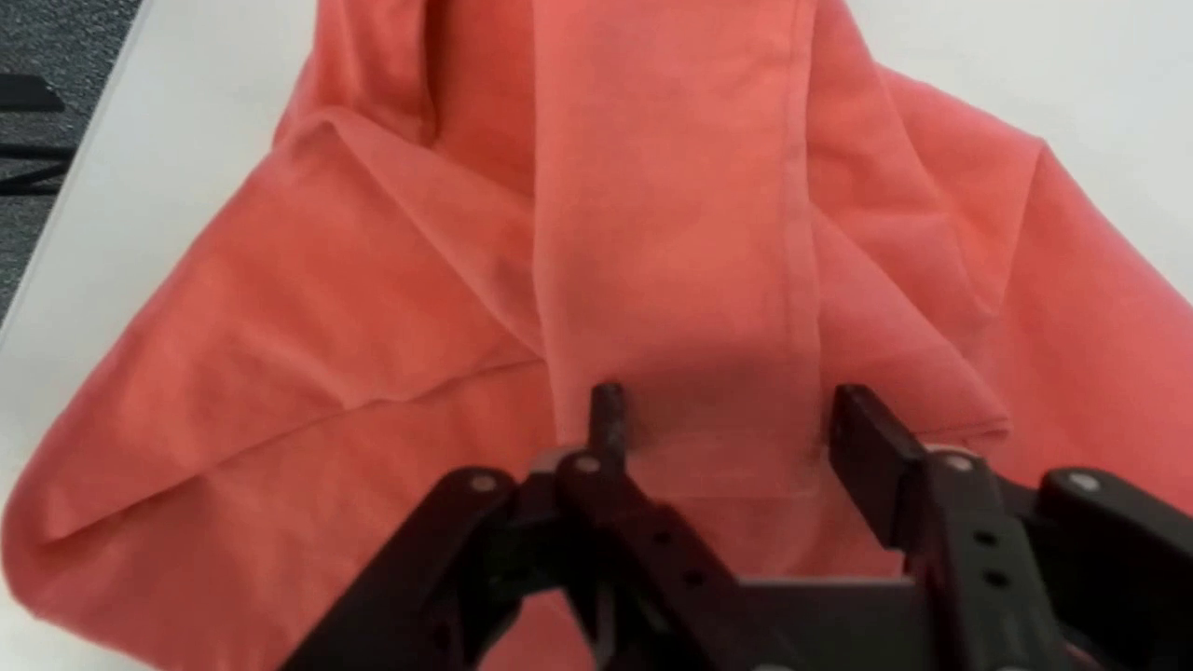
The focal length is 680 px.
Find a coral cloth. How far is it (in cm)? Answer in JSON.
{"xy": [582, 192], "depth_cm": 15.6}
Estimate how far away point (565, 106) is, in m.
0.15
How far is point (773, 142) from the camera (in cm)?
15.4
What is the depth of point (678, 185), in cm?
15.3
